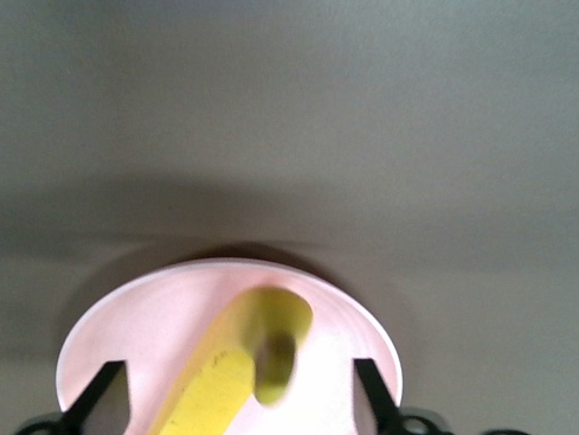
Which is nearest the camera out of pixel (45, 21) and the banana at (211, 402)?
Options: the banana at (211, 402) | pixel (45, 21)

pixel (45, 21)

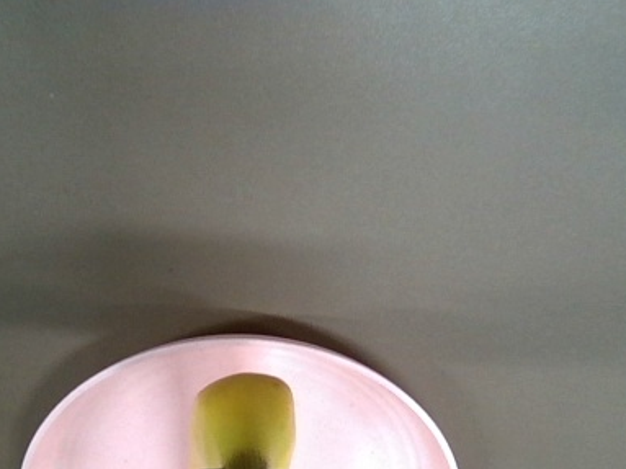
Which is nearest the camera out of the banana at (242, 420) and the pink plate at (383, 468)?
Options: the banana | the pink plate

the banana

